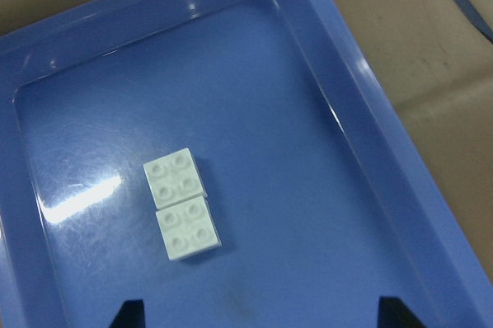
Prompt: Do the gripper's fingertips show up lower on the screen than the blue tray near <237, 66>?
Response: Yes.

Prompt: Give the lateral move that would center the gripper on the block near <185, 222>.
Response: 4.0 centimeters to the left.

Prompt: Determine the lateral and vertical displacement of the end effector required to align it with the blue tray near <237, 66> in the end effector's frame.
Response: 0.7 centimeters to the left, 12.0 centimeters up.

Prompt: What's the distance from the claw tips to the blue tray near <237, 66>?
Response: About 18.6 centimeters.

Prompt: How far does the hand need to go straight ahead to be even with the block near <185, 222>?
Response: About 8.1 centimeters.

